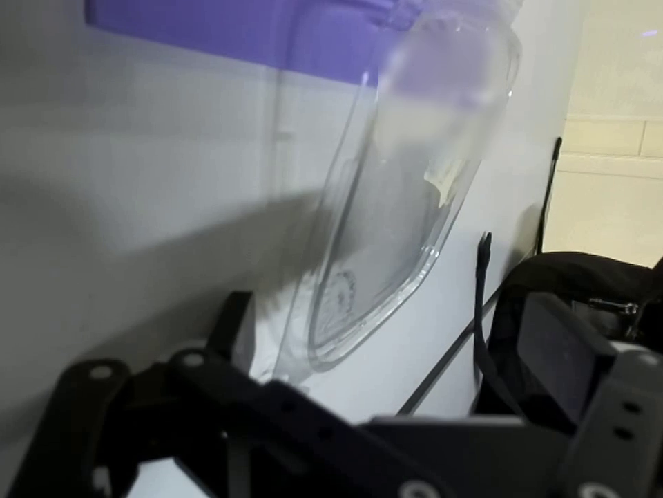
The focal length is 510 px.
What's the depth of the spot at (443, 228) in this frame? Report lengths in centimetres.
Roughly 34.9 cm
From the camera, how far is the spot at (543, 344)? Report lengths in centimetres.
Roughly 15.3 cm
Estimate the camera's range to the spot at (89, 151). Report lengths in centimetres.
Roughly 10.0 cm
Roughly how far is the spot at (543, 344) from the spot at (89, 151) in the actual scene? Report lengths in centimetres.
Roughly 13.2 cm
